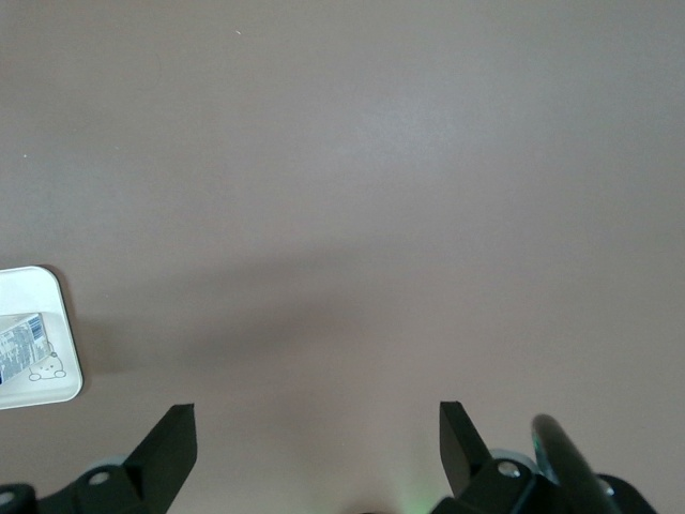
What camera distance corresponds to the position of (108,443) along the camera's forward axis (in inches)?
26.60

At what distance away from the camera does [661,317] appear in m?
0.632

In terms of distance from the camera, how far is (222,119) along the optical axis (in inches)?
23.03

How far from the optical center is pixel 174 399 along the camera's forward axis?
661 mm

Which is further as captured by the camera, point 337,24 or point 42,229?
point 42,229

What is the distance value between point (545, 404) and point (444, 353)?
18.7 cm

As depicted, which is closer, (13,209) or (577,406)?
(13,209)

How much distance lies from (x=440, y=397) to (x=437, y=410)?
0.023m

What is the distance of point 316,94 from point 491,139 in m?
0.256

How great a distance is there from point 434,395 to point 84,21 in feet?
2.441

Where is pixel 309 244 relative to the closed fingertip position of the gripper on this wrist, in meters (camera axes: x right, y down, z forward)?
(-0.042, -0.080, 0.452)

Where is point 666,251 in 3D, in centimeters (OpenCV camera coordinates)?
(48.0, -1.1, 61.3)

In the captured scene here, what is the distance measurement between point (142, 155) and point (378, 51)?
36.5 centimetres

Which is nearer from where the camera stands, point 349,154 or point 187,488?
point 349,154

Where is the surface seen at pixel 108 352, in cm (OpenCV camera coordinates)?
(-37.3, 14.8, 64.7)

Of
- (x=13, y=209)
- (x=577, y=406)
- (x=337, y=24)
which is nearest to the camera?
(x=337, y=24)

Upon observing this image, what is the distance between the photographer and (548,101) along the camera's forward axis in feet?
1.895

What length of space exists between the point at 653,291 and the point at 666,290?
2.0cm

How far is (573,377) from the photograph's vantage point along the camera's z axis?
65.0cm

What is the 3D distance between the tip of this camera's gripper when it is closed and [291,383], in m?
0.515

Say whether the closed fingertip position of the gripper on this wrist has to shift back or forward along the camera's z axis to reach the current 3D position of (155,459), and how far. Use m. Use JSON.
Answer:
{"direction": "back", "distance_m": 0.047}

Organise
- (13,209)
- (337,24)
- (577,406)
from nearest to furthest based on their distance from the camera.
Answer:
(337,24), (13,209), (577,406)

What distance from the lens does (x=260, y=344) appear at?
643 mm

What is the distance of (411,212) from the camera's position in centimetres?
60.6

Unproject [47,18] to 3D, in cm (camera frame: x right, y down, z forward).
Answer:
(-40.7, -32.9, 56.3)

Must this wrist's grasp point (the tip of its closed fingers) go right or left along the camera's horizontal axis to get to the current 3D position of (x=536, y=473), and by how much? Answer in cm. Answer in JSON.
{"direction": "right", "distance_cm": 6.5}

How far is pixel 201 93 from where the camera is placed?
1.899ft
